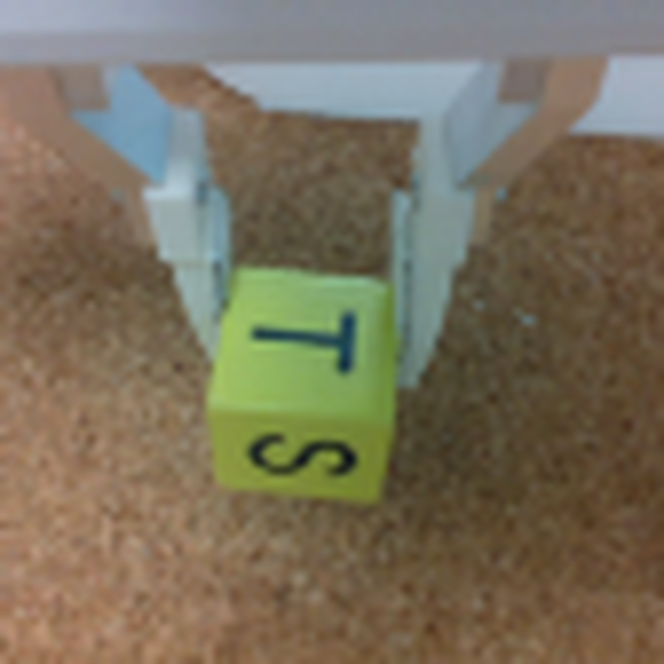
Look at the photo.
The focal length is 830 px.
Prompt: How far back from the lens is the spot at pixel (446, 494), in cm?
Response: ~21.1 cm

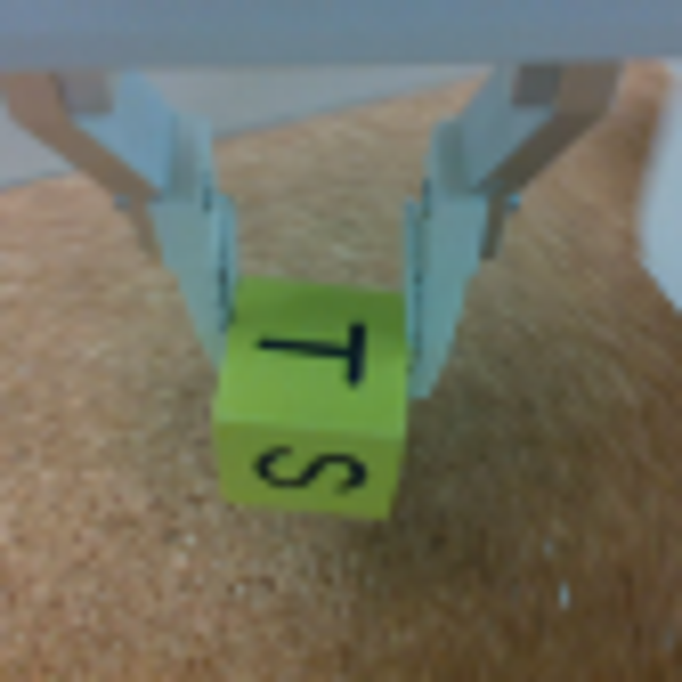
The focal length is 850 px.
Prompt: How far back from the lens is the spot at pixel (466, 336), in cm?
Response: ~27.2 cm

